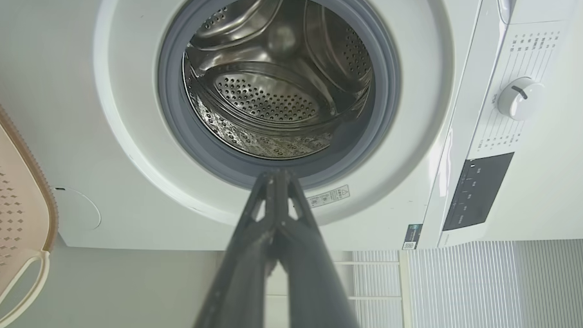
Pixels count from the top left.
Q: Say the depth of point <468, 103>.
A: From where the picture was taken, point <468, 103> is about 44.4cm away.
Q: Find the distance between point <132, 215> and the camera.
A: Seen from the camera, point <132, 215> lies at a depth of 57.4cm.
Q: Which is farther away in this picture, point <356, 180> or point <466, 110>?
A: Seen from the camera, of point <356, 180> and point <466, 110> the further one is point <356, 180>.
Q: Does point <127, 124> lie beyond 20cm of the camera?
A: yes
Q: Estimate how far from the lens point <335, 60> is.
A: The z-distance from the camera to point <335, 60> is 77.9cm.
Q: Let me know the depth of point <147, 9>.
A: In this image, the depth of point <147, 9> is roughly 39.2cm.
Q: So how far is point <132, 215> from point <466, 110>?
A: Point <132, 215> and point <466, 110> are 58.0cm apart.
